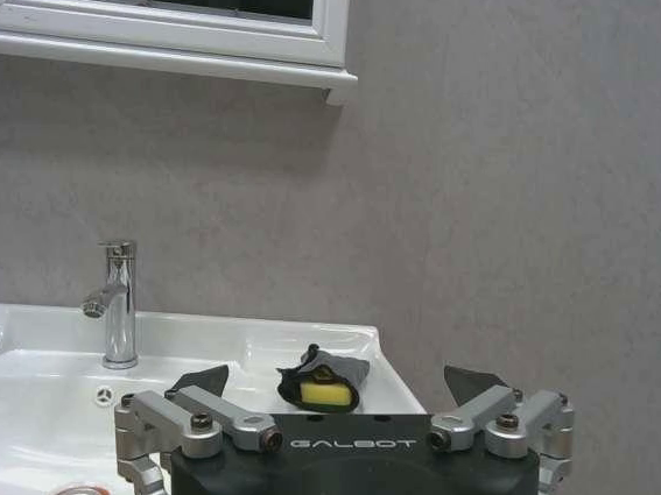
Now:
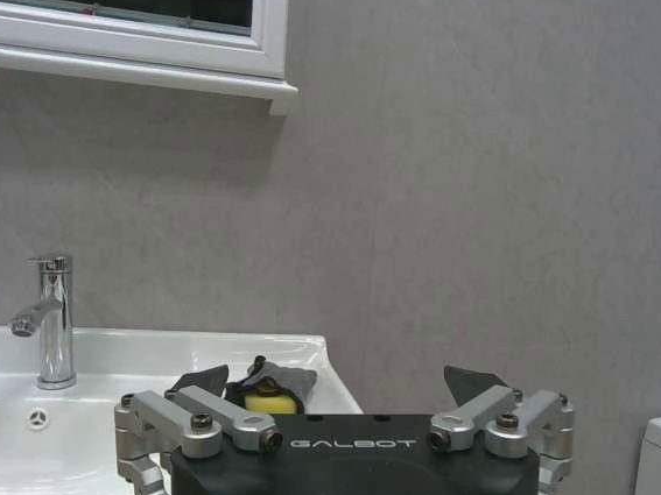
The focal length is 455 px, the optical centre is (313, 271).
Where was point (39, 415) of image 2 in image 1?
[105, 392]
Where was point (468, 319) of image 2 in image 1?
[524, 314]
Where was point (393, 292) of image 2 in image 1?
[447, 285]
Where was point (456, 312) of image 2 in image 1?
[512, 307]
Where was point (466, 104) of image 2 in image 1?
[529, 91]
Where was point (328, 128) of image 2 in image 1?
[385, 118]
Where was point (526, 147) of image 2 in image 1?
[592, 136]
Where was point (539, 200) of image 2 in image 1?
[604, 192]
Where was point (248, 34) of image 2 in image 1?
[310, 23]
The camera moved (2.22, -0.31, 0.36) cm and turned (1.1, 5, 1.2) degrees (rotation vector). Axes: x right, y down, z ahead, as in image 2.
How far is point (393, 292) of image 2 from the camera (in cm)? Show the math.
Same point in image 1: (447, 285)
Lens distortion: small
With the camera's turn undone = (447, 285) rotated by (-1.1, -5, -1.2) degrees = (405, 291)
Parallax in x = 405 - 393 = 12 px
Pixels from centre = 405 - 313 = 92 px
Depth = (focal length * move right - pixels from centre * move ahead) / parallax = (455 * 2.22 - 92 * 0.36) / 12 = (1010.1 - 33.12) / 12 = 976.98 / 12 = 81.4 cm
